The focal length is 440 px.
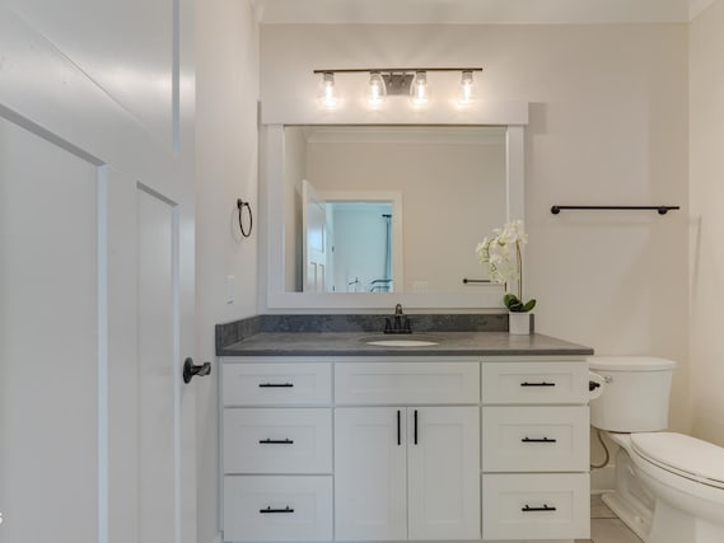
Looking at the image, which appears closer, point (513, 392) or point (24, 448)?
point (24, 448)

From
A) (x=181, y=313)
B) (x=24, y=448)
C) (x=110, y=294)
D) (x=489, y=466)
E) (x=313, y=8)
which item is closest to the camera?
(x=24, y=448)

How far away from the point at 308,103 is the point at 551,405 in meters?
1.85

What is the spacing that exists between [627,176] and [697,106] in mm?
477

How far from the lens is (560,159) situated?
2323mm

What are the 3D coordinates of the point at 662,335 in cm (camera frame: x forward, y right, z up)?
(229, 159, -34)

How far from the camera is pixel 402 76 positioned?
89.8 inches

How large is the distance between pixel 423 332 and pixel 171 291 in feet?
4.98

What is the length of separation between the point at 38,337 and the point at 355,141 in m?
1.98

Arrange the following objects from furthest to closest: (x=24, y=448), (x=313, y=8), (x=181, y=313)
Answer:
(x=313, y=8)
(x=181, y=313)
(x=24, y=448)

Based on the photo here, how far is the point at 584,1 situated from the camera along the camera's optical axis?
2.23 m

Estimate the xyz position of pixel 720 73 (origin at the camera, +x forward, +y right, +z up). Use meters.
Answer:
(2.10, 1.74, 0.96)

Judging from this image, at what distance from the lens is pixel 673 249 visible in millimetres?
2299

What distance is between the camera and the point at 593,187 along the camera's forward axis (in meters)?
2.31

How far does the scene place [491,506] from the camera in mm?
1702

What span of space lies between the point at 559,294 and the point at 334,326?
3.97ft

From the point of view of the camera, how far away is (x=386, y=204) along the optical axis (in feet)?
7.67

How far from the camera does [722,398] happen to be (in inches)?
82.1

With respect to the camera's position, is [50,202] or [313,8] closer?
[50,202]

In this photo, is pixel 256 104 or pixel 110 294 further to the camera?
pixel 256 104

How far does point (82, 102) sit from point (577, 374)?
1.77 m

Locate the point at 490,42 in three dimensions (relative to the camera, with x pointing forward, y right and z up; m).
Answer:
(2.33, 0.69, 1.23)

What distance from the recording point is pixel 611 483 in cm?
228
